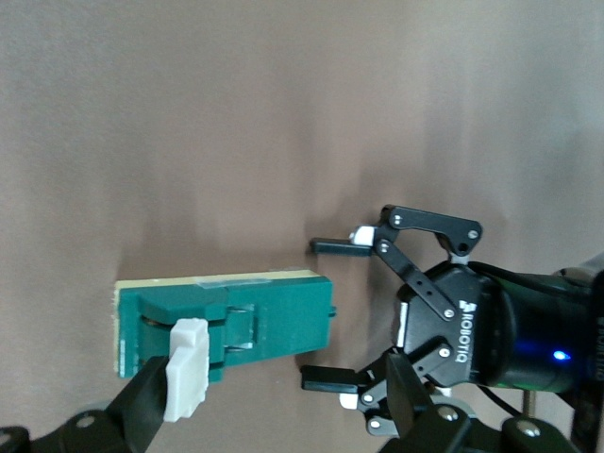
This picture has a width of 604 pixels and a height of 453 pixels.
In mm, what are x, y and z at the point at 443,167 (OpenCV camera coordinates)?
(115, -50, 302)

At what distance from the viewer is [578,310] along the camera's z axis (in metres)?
0.211

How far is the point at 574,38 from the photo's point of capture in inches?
14.54

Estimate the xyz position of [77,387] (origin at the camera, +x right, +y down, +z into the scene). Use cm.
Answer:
(-11.9, 8.4, 19.0)

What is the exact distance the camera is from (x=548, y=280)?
22.5 centimetres

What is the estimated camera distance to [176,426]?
8.59 inches

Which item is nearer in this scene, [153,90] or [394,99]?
[153,90]

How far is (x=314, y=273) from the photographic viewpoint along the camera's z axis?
0.238m

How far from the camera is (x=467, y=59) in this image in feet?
0.984

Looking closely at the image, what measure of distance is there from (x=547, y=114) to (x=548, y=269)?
16.7cm

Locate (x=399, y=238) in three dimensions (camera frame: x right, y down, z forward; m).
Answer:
(0.075, 0.008, 0.288)

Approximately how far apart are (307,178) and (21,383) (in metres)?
0.189

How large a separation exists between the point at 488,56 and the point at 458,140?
79mm

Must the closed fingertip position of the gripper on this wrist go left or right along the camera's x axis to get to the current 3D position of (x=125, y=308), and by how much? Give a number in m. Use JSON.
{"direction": "left", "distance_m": 0.074}

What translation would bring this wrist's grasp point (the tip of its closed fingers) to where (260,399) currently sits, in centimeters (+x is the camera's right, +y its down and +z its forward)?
(-1.9, 5.6, 8.0)

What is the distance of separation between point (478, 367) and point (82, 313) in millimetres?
237

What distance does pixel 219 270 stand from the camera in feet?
0.720

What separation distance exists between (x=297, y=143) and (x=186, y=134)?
0.228ft

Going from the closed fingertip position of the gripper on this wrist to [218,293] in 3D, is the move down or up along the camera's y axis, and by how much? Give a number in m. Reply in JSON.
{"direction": "up", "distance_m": 0.026}

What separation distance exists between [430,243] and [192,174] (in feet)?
0.662

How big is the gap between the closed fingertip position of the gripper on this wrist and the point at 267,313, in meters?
0.041

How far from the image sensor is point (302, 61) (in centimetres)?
22.8

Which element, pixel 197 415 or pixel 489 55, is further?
pixel 489 55

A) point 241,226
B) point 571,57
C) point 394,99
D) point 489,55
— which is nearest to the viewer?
point 241,226

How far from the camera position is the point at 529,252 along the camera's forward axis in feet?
1.247

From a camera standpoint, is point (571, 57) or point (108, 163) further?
point (571, 57)

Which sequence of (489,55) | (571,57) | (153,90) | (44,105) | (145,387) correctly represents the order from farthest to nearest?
(571,57)
(489,55)
(153,90)
(44,105)
(145,387)
